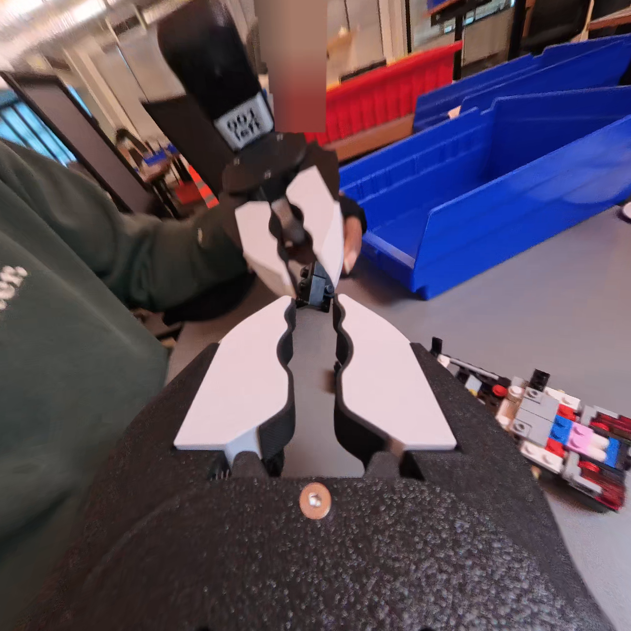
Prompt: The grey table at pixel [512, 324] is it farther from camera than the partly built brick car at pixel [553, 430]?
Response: Yes

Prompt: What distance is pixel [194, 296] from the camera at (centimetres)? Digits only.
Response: 39.3

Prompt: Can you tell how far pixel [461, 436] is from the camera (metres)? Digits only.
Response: 0.065

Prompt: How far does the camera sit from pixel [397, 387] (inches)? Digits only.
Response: 3.1

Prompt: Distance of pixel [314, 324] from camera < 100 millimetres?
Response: No

